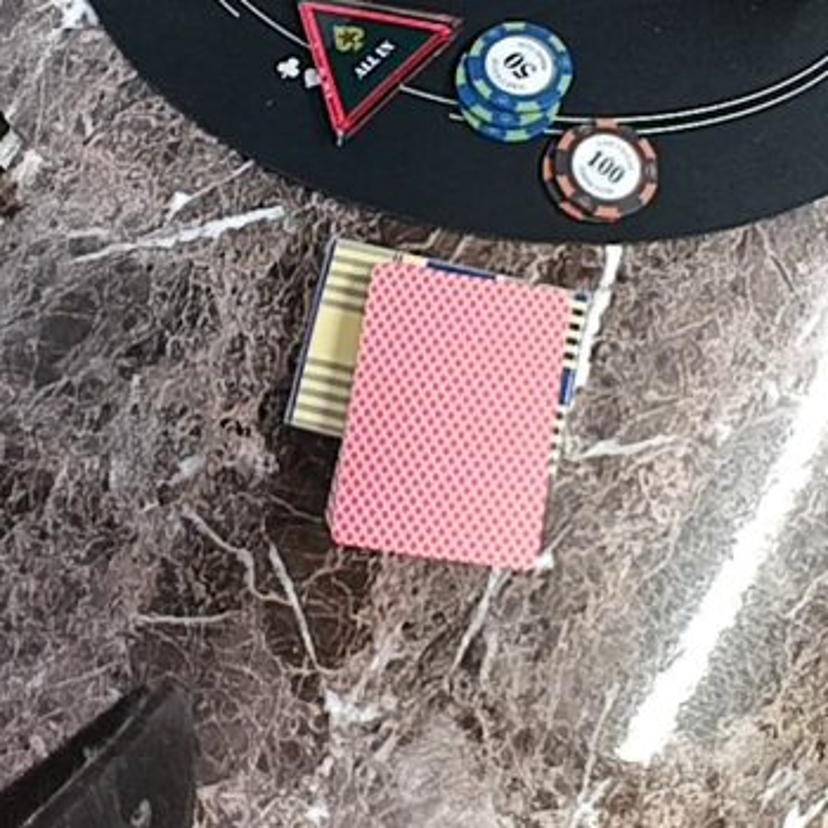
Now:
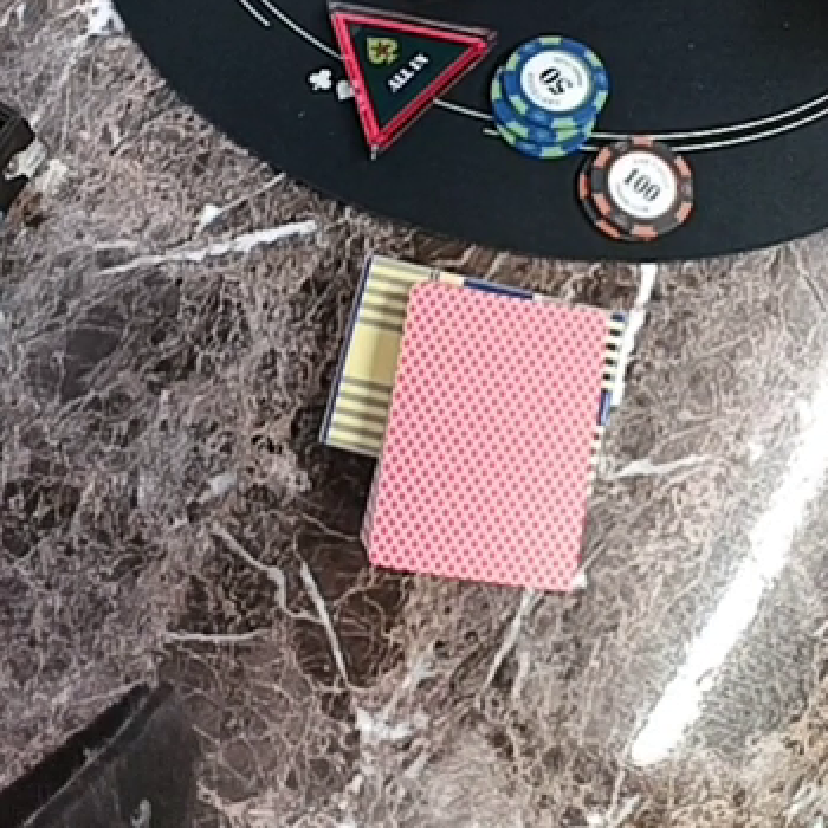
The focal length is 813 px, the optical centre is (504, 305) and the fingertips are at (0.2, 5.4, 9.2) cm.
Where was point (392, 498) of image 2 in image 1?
[354, 477]
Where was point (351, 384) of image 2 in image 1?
[315, 365]
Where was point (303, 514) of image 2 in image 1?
[272, 496]
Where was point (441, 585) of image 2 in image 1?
[408, 566]
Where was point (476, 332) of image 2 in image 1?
[437, 312]
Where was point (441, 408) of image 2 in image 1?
[402, 387]
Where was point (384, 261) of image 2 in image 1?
[348, 244]
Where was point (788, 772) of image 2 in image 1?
[763, 756]
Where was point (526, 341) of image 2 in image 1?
[487, 321]
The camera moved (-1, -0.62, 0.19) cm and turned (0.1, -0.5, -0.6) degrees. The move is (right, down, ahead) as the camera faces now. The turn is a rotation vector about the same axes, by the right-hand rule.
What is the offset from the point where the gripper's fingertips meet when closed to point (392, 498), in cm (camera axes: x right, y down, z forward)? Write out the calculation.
Match in image 1: (354, 477)
Lens distortion: small
Without the rotation = (354, 477) rotated by (-0.1, 0.5, 0.6) degrees = (359, 477)
Disparity in x = 359 - 392 = -33 px
Pixels from centre = 359 - 504 = -145 px
Depth = (focal length * move right - pixels from centre * move ahead) / disparity = (813 * (-1) - (-145) * 0.19) / (-33) = (-813 - (-27.55)) / (-33) = -785.45 / (-33) = 23.8 cm
Right of the camera ≈ -3.4 cm
Down from the camera ≈ 5.8 cm
Offset = (right, down, depth) - fingertips = (-3.4, 5.8, 23.8) - (0.2, 5.4, 9.2) = (-3.6, 0.4, 14.6) cm
Between the fingers? no
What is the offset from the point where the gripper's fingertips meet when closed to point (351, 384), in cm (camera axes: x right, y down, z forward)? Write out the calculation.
Match in image 1: (315, 365)
Lens distortion: small
Without the rotation = (315, 365) rotated by (-0.1, 0.5, 0.6) degrees = (322, 364)
Disparity in x = 322 - 351 = -29 px
Pixels from centre = 322 - 504 = -182 px
Depth = (focal length * move right - pixels from centre * move ahead) / disparity = (813 * (-1) - (-182) * 0.19) / (-29) = (-813 - (-34.58)) / (-29) = -778.42 / (-29) = 26.8 cm
Right of the camera = (x - centre x) * depth / focal length = (351 - 504) * 26.8 / 813 = -5.0 cm
Down from the camera = (y - centre y) * depth / focal length = (384 - 305) * 26.8 / 813 = 2.6 cm
Offset = (right, down, depth) - fingertips = (-5.0, 2.6, 26.8) - (0.2, 5.4, 9.2) = (-5.2, -2.8, 17.6) cm
Between the fingers? no
